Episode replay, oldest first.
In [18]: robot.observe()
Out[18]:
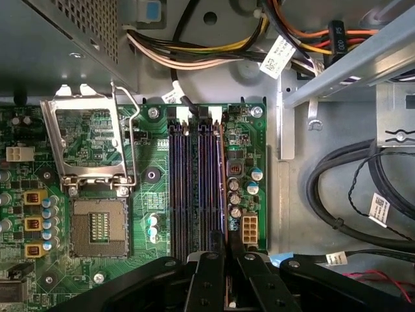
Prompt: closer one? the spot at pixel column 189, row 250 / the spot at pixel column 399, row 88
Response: the spot at pixel column 399, row 88

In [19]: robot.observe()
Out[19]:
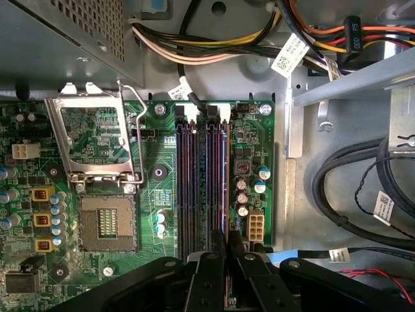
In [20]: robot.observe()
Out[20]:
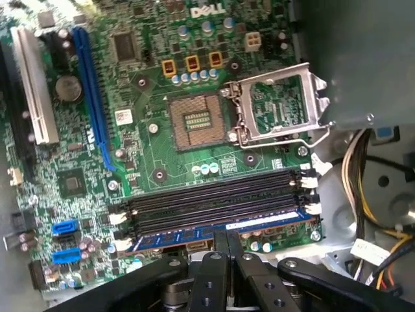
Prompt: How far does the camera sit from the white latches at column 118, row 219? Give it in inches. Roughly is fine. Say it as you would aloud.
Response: eight inches

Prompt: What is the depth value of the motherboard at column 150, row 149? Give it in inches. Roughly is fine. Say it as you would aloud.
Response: eight inches

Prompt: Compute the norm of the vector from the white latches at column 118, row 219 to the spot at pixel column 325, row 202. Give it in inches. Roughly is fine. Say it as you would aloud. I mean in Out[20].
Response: seven inches

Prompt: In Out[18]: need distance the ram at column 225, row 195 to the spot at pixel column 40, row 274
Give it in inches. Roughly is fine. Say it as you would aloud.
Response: six inches

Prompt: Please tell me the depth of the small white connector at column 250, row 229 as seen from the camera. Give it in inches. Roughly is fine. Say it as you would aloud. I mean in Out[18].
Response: seven inches

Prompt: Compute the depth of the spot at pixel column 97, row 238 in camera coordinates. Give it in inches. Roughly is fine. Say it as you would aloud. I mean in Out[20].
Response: eight inches

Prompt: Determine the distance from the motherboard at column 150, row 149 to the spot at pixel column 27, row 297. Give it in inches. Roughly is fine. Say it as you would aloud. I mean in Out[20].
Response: six inches

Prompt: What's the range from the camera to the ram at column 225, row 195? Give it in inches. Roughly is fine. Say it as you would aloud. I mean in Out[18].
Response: six inches

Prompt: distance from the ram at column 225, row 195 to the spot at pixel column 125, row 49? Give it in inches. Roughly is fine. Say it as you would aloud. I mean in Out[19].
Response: four inches

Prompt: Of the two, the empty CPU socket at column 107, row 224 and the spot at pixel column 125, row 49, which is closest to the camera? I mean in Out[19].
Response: the spot at pixel column 125, row 49

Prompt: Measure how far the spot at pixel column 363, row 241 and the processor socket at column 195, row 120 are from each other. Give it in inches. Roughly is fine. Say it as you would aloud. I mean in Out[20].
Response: six inches

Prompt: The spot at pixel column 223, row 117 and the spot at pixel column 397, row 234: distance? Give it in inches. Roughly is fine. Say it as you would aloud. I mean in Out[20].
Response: six inches

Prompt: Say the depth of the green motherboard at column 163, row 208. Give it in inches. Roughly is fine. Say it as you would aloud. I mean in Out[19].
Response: seven inches

